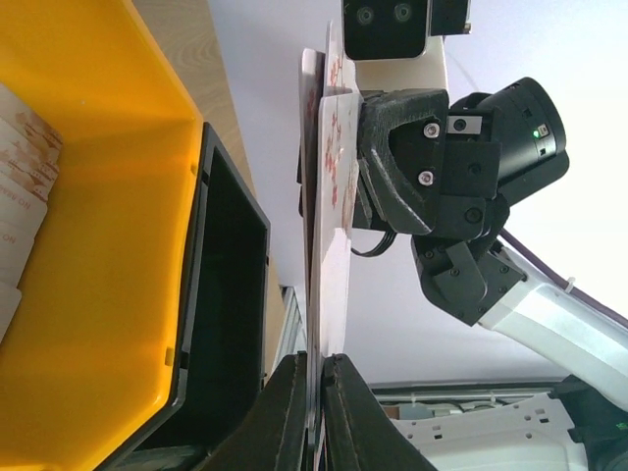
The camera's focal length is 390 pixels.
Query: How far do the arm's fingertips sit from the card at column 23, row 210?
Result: around 156 mm
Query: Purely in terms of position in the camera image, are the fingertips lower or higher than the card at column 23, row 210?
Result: lower
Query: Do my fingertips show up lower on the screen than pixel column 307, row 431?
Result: no
